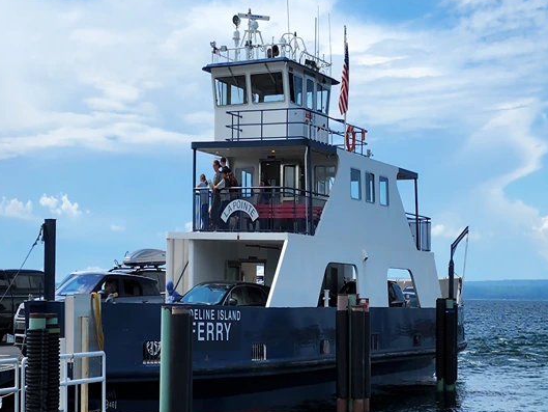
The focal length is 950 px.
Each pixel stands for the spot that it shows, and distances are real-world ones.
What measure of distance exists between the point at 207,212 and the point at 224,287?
204cm

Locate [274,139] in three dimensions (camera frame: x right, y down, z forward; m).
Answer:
(0.00, -1.33, 19.13)

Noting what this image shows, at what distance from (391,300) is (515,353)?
16.4 m

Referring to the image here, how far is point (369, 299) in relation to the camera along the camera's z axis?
20.9 meters

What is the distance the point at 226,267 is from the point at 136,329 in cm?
560

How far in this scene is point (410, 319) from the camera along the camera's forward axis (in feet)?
72.1

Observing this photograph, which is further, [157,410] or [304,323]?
[304,323]

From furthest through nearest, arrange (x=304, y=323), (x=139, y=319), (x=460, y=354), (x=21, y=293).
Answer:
(x=460, y=354), (x=21, y=293), (x=304, y=323), (x=139, y=319)

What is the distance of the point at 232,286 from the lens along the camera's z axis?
17.4 metres

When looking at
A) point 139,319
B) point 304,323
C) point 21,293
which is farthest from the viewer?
point 21,293

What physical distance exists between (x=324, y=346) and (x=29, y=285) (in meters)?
7.05

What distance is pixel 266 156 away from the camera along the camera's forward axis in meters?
20.4

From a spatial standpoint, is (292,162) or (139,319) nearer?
(139,319)

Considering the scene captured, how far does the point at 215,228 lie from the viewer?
61.4ft

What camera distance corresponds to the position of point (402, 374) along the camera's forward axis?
74.5 feet

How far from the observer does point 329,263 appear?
1947 cm

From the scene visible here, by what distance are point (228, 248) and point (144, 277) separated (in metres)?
1.89

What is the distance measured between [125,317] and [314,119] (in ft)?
27.1

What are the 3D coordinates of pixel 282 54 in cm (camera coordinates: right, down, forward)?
(18, -329, 2068)

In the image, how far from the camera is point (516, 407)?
20.8 metres

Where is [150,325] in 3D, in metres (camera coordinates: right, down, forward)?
(-1.87, 1.81, 14.63)

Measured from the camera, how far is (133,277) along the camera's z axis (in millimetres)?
19675

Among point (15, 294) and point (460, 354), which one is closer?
point (15, 294)
